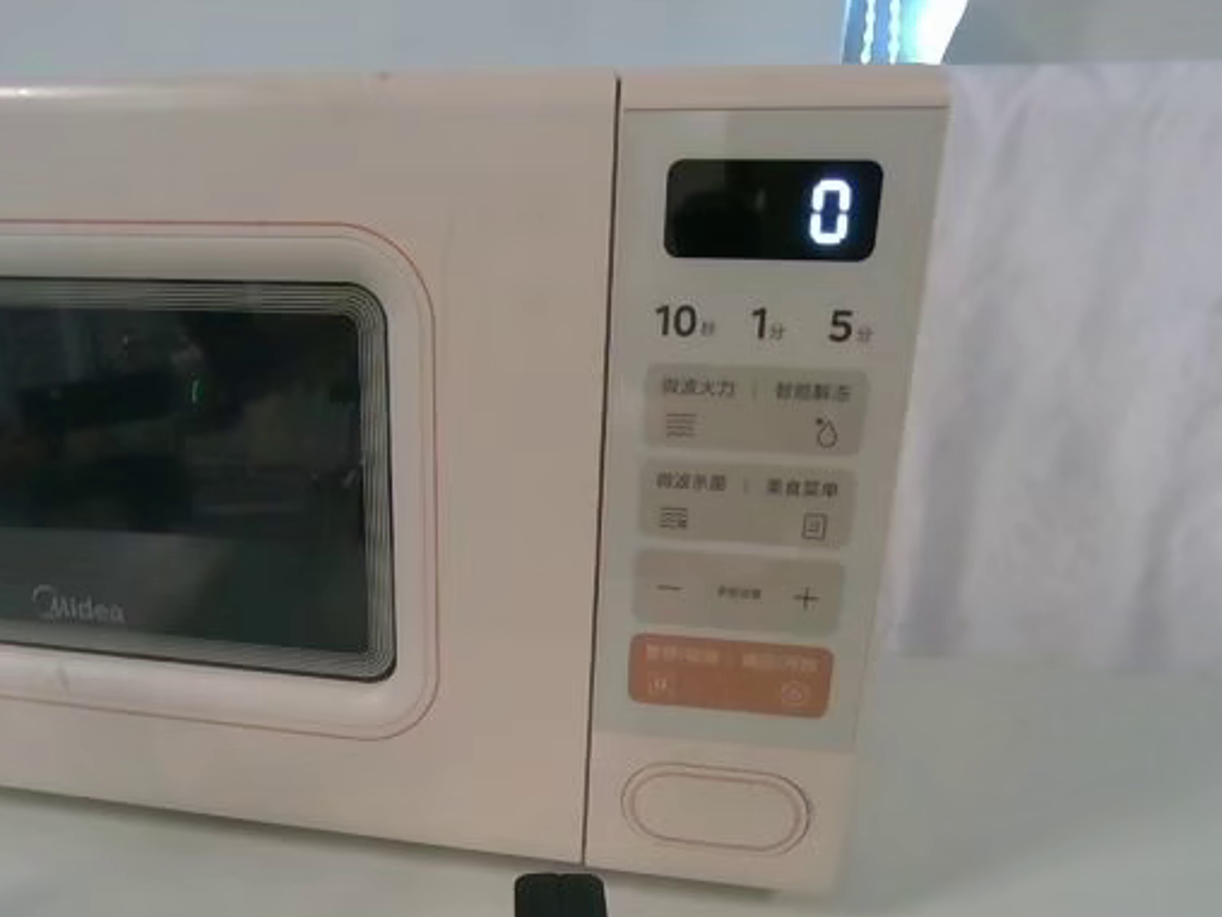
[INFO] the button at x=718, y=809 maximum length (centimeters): 6
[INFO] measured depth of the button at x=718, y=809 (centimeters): 29
